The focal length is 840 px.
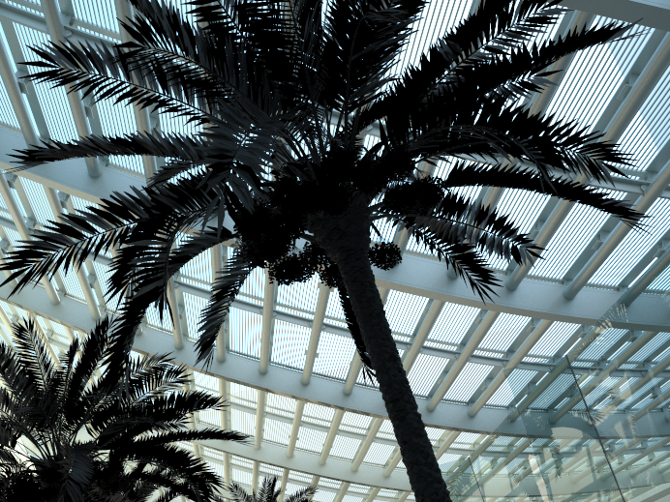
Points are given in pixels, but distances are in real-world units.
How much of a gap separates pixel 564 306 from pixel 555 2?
707cm

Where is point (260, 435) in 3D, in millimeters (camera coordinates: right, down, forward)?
(-2042, 5047, 22781)

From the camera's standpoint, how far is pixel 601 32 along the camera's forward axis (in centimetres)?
606

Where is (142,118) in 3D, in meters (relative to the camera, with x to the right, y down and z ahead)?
(-2.54, -1.72, 11.76)

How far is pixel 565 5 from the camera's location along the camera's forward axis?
26.5 feet

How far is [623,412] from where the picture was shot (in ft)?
17.8

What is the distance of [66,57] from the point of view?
21.4 ft

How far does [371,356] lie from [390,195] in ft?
4.20

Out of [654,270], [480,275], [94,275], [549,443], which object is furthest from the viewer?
[94,275]

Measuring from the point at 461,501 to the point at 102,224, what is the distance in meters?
4.40

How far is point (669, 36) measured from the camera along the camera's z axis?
8.59 meters

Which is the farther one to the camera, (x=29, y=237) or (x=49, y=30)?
(x=29, y=237)

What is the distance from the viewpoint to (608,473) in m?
5.68

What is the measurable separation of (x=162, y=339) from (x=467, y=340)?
22.7 ft

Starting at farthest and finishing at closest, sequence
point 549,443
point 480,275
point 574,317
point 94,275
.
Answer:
point 94,275
point 574,317
point 480,275
point 549,443

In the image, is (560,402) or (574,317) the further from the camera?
(574,317)

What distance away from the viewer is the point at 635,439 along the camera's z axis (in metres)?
5.34

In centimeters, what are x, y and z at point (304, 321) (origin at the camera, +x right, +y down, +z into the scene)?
(-58, 135, 1614)

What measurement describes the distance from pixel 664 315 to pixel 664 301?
0.09 meters

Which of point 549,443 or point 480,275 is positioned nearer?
point 549,443

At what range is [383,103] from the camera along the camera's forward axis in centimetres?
731

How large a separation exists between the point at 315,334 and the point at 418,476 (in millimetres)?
10129

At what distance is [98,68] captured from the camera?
21.7 feet
